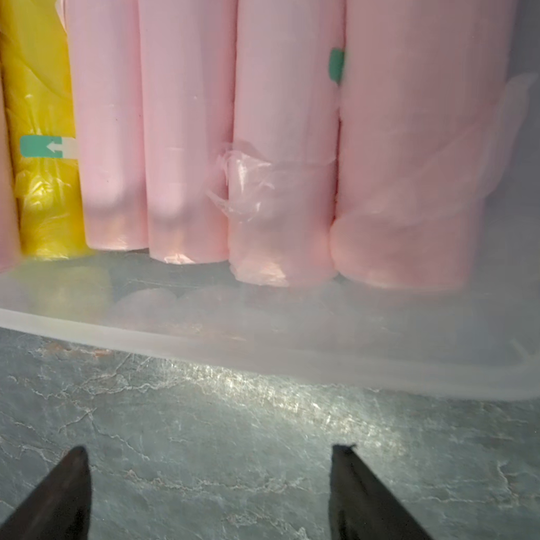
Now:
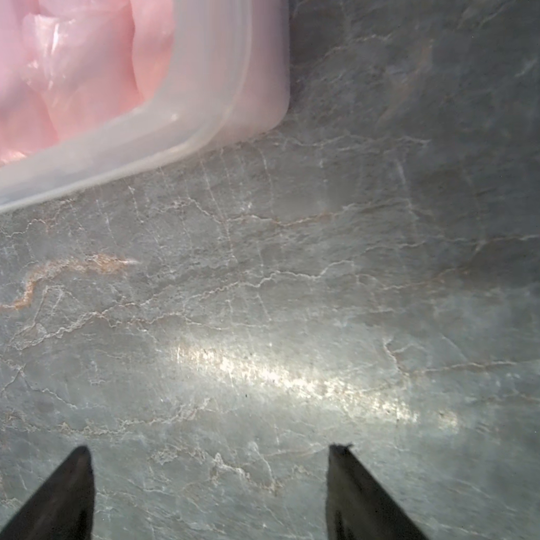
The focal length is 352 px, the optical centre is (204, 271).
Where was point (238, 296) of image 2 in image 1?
[351, 395]
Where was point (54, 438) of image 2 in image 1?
[116, 482]
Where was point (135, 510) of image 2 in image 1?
out of view
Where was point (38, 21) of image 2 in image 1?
[245, 159]
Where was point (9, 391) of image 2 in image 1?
[71, 430]
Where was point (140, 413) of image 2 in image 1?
[222, 476]
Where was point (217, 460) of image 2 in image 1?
[299, 533]
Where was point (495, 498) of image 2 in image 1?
out of view
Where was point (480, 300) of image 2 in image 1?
out of view
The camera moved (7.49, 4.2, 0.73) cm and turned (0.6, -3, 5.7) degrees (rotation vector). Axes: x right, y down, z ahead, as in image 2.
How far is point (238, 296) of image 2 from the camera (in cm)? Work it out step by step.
Same point in image 1: (351, 395)
Lens distortion: small, but non-square pixels can throw off triangulation
Depth ≈ 16.9 cm
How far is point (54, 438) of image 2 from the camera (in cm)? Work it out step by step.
Same point in image 1: (116, 482)
Lens distortion: small, but non-square pixels can throw off triangulation
Depth ≈ 26.5 cm
